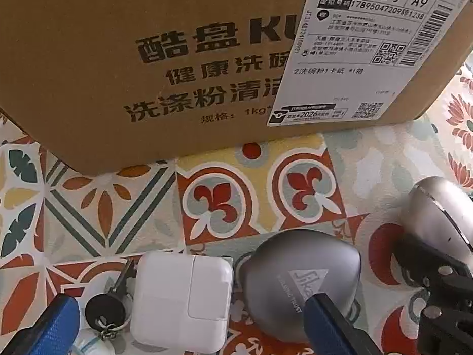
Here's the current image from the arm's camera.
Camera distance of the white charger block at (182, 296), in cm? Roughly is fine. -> 13 cm
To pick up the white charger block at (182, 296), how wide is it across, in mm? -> 43 mm
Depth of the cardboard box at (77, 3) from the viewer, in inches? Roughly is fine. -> 3 in
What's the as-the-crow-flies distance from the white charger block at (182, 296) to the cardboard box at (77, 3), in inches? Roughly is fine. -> 5 in
